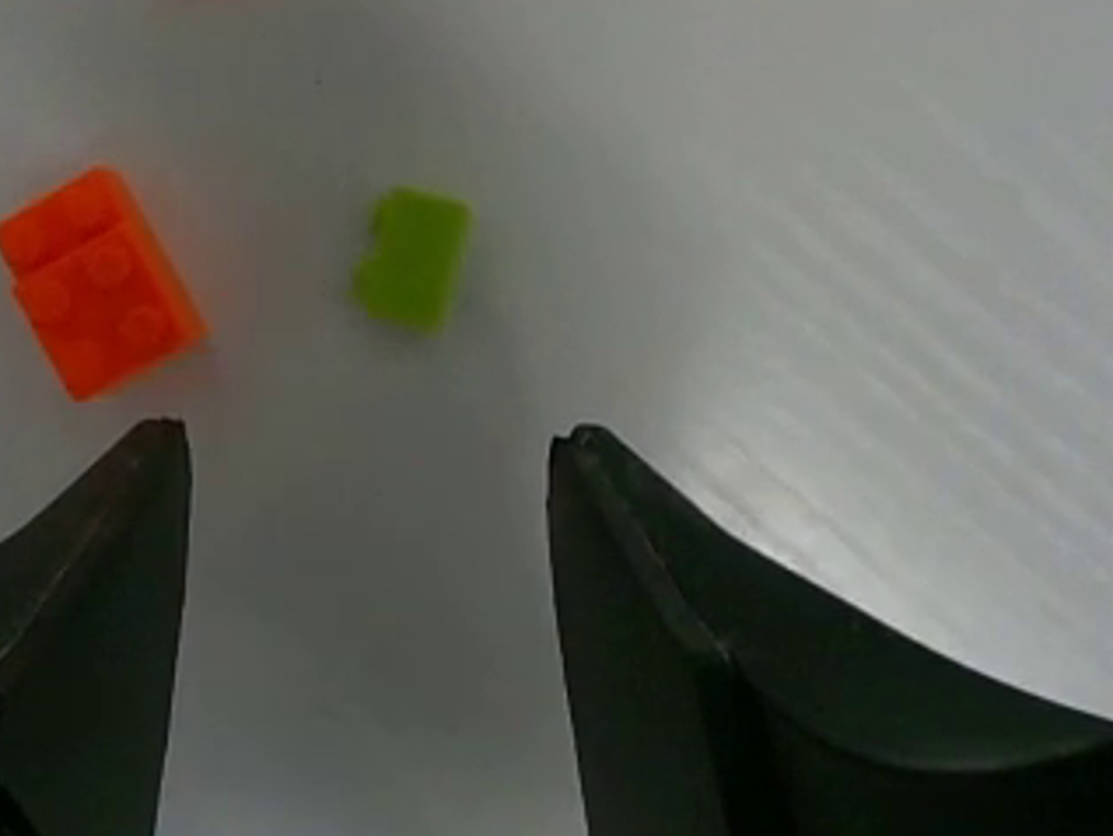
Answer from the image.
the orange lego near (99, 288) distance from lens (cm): 16.1
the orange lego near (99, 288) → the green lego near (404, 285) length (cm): 3.6
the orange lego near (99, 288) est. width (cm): 1.7
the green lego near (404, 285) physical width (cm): 1.1
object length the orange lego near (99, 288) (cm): 2.4
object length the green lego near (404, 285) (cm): 1.6
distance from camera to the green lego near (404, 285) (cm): 16.6
